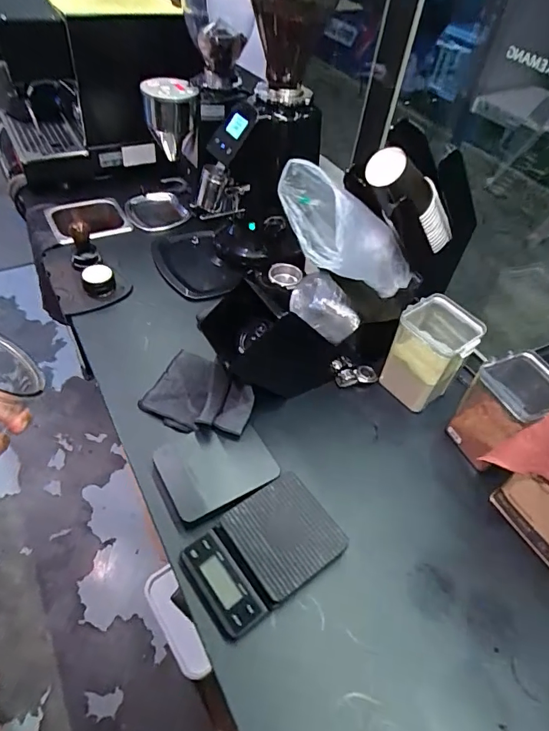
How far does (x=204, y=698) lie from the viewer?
1.218 m

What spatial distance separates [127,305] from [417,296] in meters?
0.555

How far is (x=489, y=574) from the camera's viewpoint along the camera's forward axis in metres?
0.626

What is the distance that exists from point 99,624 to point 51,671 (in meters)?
0.154

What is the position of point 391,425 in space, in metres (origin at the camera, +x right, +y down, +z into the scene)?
(0.203, 0.105, 0.786)

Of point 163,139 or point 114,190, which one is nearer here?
point 163,139

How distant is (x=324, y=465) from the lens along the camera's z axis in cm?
74.4

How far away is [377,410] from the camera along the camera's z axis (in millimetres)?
805

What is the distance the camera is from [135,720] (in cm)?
118.9

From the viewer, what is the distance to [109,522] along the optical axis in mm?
1515

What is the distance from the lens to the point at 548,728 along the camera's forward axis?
1.693 ft

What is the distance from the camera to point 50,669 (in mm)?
1246

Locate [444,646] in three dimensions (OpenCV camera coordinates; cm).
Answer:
(21.0, 34.7, 55.9)

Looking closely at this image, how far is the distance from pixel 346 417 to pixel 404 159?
420 mm

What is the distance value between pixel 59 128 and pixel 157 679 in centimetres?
149.7

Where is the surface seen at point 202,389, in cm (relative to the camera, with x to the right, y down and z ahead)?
(-12.0, 4.1, 75.6)

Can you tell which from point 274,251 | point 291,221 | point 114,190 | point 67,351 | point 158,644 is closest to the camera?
point 291,221

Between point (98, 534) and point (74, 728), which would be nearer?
point (74, 728)

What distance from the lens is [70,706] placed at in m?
1.198

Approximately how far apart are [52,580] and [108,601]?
190 mm

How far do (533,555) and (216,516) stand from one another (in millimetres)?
459

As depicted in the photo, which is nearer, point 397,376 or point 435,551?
point 435,551

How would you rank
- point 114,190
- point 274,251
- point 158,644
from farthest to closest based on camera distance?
point 158,644, point 114,190, point 274,251
